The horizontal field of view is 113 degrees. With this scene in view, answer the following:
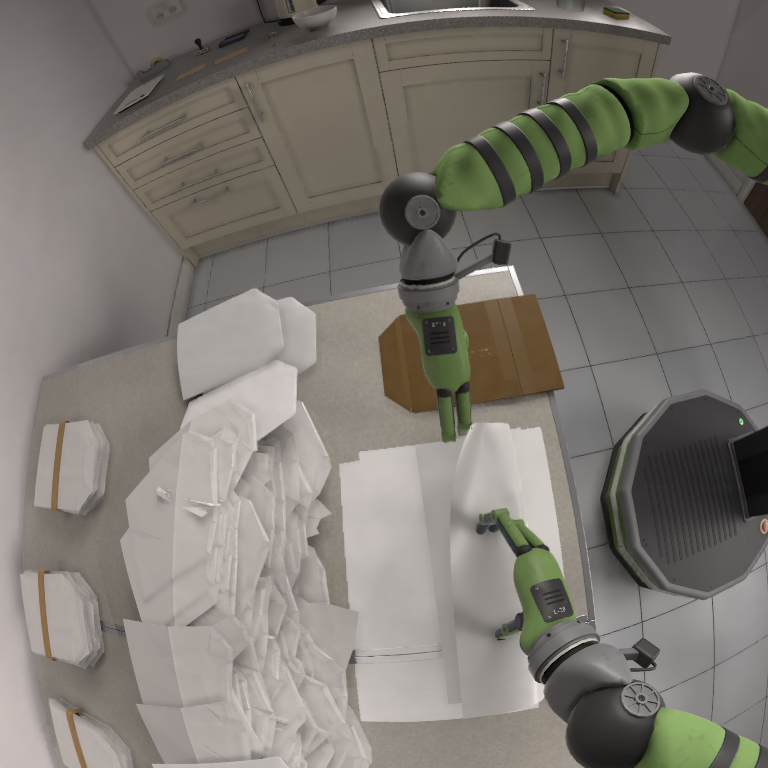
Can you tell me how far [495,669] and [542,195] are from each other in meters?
1.87

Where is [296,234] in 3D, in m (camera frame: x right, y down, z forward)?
(-0.419, -0.716, 1.735)

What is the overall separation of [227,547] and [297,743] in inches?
11.58

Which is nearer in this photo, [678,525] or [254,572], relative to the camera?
[254,572]

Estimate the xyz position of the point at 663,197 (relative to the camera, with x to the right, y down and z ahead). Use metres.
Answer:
(1.481, -0.988, 1.516)

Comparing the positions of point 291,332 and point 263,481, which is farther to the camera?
point 291,332

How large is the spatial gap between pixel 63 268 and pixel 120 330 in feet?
1.13

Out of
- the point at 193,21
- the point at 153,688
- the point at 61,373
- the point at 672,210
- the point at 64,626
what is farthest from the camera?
the point at 672,210

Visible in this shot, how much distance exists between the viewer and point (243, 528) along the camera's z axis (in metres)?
0.47

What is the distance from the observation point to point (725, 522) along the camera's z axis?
29.91 inches

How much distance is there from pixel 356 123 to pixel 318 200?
407mm

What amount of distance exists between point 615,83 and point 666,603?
1.42 meters

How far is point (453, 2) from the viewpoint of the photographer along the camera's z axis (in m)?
1.02

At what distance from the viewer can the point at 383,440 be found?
577 mm

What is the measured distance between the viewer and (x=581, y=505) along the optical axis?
110.5 centimetres

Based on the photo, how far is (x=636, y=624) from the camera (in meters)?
0.91

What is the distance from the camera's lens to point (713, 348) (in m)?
1.20

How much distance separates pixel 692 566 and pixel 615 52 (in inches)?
67.59

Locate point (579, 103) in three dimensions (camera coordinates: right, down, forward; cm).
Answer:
(19.4, -27.8, 28.0)

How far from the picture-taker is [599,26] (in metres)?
0.75

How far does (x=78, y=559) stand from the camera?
57.3cm

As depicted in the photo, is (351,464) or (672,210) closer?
(351,464)

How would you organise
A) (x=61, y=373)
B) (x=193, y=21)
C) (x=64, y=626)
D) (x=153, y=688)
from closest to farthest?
(x=153, y=688) → (x=64, y=626) → (x=61, y=373) → (x=193, y=21)
